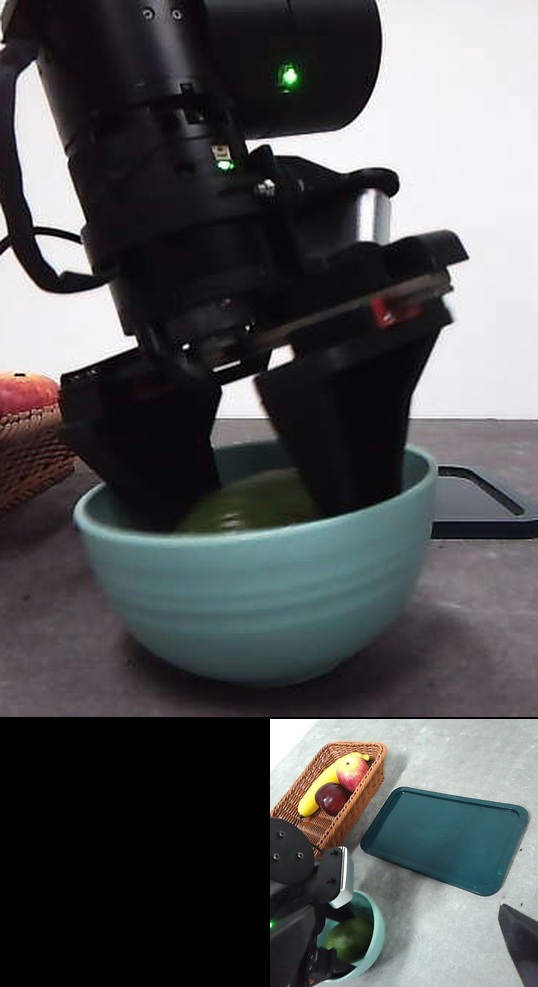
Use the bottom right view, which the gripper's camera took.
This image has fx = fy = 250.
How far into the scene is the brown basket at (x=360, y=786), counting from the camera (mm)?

Roughly 480 millimeters.

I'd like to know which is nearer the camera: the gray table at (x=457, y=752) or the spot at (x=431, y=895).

The spot at (x=431, y=895).

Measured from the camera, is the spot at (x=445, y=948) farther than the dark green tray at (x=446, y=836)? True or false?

False.

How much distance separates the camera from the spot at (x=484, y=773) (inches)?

Roughly 18.6 inches.

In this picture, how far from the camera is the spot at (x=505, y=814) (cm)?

Roughly 40.7 centimeters.

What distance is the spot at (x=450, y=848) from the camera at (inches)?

Roughly 16.2 inches.

